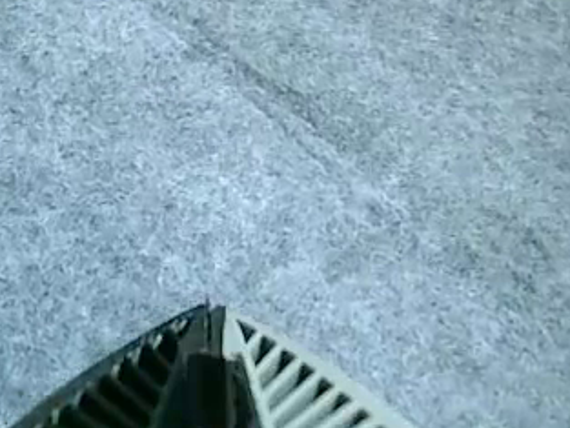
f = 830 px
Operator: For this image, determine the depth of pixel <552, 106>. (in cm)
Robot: 21.1
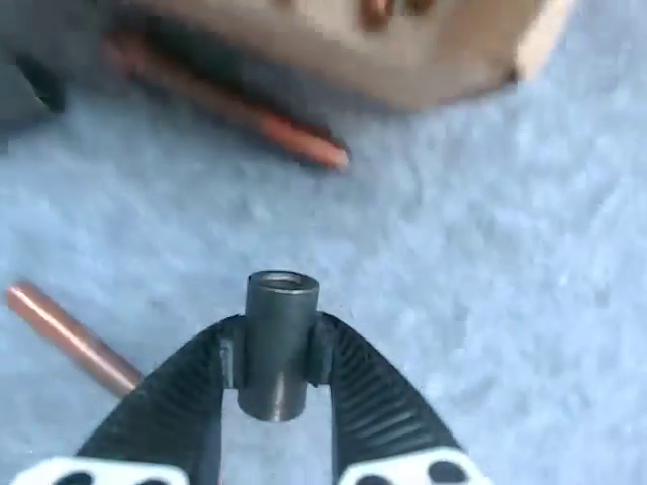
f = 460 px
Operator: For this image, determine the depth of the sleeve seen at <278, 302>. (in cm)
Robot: 10.9
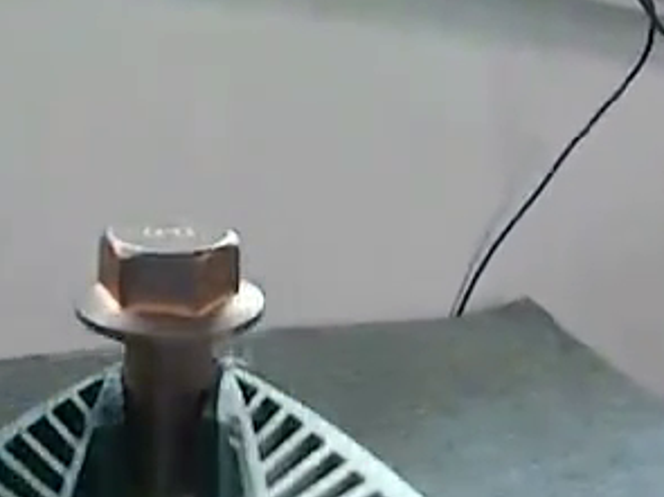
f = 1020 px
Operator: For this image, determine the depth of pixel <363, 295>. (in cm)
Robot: 63.7
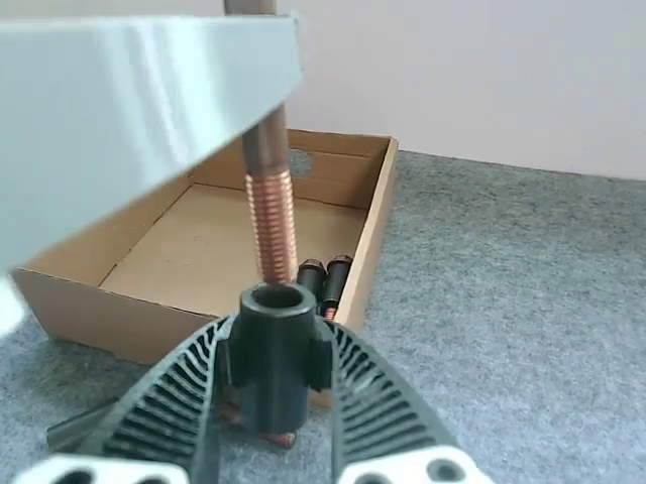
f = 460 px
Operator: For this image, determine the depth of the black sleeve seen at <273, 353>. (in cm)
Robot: 10.9
